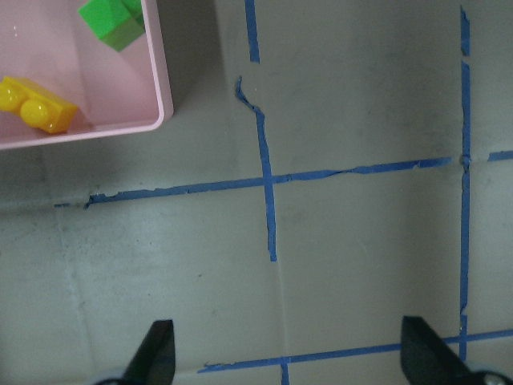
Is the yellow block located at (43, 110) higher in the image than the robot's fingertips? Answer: yes
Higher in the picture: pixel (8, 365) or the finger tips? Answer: the finger tips
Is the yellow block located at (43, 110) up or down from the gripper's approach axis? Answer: up
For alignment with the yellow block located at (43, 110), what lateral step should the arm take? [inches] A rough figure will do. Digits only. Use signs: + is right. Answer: -9
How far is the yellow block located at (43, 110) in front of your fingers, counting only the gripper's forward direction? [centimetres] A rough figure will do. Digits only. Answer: 22
